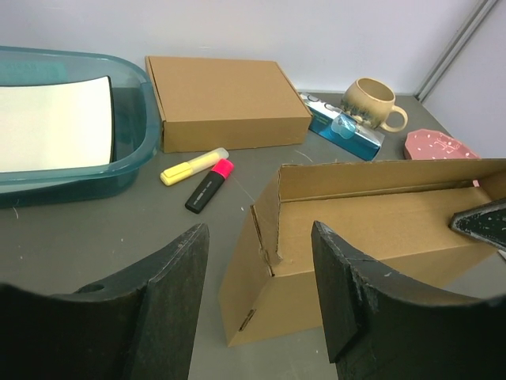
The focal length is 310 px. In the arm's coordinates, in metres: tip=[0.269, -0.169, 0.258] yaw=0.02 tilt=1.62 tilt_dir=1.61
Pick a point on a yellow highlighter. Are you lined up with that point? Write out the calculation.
Yellow highlighter: at (183, 170)
Going straight down, the gripper lands at: (203, 361)
Gap right in the image ≈ -0.064 m
Gap up in the image ≈ 0.245 m
Image right, in the arm's axes = (cos(yaw), sin(yaw)) = (cos(0.02), sin(0.02)) = (1.000, 0.020)
Image up, in the arm's axes = (-sin(yaw), cos(yaw)) = (-0.020, 1.000)
Move = gap right * image right + gap up * image up = -0.064 * (1.000, 0.020) + 0.245 * (-0.020, 1.000) = (-0.069, 0.244) m
Goal = tip + move = (0.269, -0.169) + (-0.069, 0.244) = (0.200, 0.075) m
Distance to move = sqrt((-0.069)^2 + 0.244^2) = 0.254 m
Lined up (within 0.02 m)? 0.254 >= 0.02, so no
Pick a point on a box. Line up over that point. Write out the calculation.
Box: at (227, 103)
Going straight down, the gripper lands at: (203, 361)
Gap right in the image ≈ -0.018 m (measured in the arm's xy plane; from this camera angle, the point appears right of the landing spot)
Gap up in the image ≈ 0.366 m
Image right, in the arm's axes = (cos(yaw), sin(yaw)) = (cos(0.02), sin(0.02)) = (1.000, 0.020)
Image up, in the arm's axes = (-sin(yaw), cos(yaw)) = (-0.020, 1.000)
Move = gap right * image right + gap up * image up = -0.018 * (1.000, 0.020) + 0.366 * (-0.020, 1.000) = (-0.025, 0.366) m
Goal = tip + move = (0.269, -0.169) + (-0.025, 0.366) = (0.244, 0.197) m
Distance to move = sqrt((-0.025)^2 + 0.366^2) = 0.367 m
Already lined up (within 0.02 m)? 0.367 >= 0.02, so no
